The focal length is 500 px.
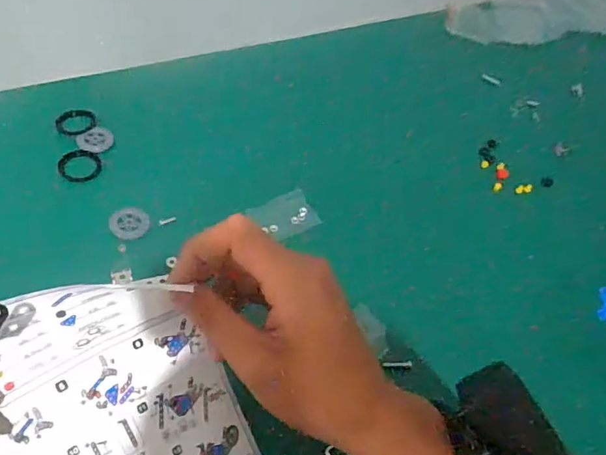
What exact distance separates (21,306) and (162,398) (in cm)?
9.8

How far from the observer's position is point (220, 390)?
30.4 centimetres

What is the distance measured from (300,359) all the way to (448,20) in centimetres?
56.7

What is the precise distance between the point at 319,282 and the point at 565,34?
1.795 ft

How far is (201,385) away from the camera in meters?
0.297

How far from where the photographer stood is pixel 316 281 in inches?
9.92

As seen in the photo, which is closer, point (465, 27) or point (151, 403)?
point (151, 403)

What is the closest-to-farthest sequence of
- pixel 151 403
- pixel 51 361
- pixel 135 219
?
pixel 51 361 < pixel 151 403 < pixel 135 219

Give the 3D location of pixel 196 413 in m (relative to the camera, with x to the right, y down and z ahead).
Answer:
(-0.066, 0.115, 0.296)

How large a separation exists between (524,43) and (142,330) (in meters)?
0.567

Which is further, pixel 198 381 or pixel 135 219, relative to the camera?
pixel 135 219

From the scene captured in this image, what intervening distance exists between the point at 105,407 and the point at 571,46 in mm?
636

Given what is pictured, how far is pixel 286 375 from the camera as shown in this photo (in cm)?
25.9

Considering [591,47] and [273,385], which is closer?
[273,385]

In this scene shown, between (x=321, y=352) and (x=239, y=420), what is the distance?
0.097 m

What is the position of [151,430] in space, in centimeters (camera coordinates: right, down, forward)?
(-8.9, 11.9, 27.8)

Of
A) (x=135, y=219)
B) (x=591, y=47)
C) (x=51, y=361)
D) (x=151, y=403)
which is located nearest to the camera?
(x=51, y=361)

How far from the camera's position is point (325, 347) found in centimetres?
25.5

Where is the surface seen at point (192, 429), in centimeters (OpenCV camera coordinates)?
(-6.8, 12.4, 29.4)

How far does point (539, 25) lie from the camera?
66.0cm

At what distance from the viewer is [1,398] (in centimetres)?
22.7

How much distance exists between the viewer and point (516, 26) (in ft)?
2.184

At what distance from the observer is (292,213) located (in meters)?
0.453
